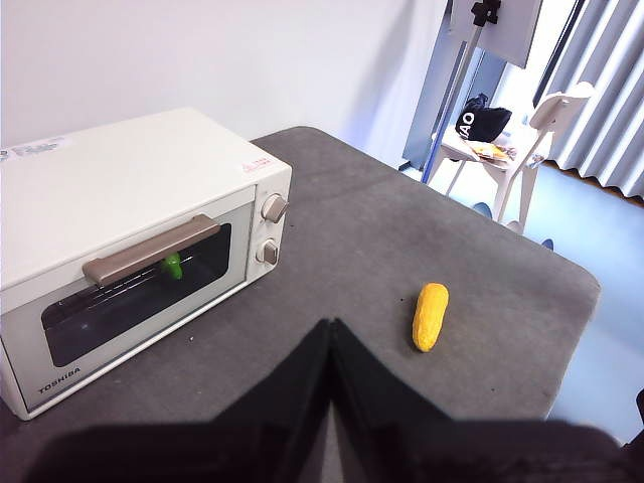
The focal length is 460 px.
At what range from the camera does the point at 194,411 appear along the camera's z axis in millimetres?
527

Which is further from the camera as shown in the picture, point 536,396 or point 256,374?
point 536,396

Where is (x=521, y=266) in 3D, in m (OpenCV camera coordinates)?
(0.369, 0.046, 0.881)

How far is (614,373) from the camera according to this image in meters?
1.906

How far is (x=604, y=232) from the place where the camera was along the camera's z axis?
286.9 centimetres

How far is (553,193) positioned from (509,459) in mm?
3518

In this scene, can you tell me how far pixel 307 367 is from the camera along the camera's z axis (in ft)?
0.323

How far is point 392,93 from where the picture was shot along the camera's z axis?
156.7 cm

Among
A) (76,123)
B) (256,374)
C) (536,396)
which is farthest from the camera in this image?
(76,123)

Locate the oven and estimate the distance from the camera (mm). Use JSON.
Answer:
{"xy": [132, 242], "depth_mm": 436}

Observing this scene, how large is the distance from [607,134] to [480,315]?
314.3cm

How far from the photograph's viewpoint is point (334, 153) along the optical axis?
3.659 feet

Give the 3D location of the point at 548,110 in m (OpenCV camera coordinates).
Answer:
(0.865, -0.521, 1.815)

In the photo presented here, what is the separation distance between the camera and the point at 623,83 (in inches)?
120.20

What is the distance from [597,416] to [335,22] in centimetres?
165.3

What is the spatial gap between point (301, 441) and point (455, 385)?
1.939 feet

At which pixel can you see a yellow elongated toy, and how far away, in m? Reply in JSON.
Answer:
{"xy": [431, 316], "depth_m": 0.665}

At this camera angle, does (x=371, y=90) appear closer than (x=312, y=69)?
No

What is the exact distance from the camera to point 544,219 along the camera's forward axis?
112.69 inches
